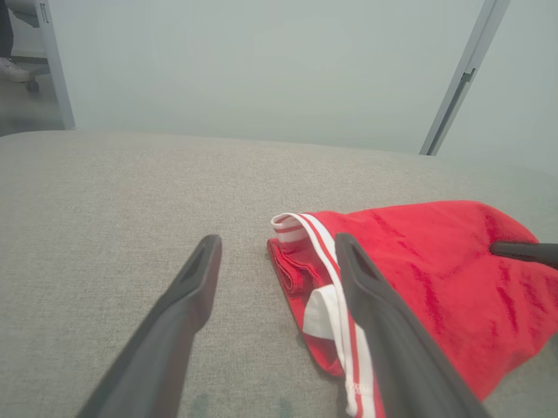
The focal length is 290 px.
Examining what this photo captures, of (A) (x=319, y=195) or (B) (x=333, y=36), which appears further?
(B) (x=333, y=36)

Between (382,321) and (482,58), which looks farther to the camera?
(482,58)

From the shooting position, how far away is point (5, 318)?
0.175 meters

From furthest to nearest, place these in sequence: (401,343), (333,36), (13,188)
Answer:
(333,36) → (13,188) → (401,343)

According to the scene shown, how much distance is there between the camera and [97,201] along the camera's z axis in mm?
273

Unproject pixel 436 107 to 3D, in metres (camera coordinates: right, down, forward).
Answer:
(0.429, -0.276, 0.763)

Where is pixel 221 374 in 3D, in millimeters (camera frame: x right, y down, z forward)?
(-34, 98, 171)

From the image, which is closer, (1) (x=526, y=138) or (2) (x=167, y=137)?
(2) (x=167, y=137)

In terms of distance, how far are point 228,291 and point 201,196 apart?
121mm

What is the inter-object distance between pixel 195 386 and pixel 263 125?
0.657m

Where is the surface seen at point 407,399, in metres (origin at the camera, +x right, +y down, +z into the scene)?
(0.025, 0.038, 0.056)

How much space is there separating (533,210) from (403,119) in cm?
45.9

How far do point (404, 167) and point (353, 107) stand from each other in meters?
0.360

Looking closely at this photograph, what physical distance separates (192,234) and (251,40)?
52.8cm

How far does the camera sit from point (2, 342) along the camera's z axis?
0.164 metres

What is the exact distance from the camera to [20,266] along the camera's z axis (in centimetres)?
20.5

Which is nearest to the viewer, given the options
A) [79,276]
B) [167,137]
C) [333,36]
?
[79,276]

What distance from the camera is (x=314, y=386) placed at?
174 mm

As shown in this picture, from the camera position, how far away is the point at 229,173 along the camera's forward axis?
34.6cm

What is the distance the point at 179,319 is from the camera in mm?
72

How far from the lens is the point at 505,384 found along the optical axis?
191 mm

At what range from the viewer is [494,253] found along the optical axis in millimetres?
227

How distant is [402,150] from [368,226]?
2.284 ft
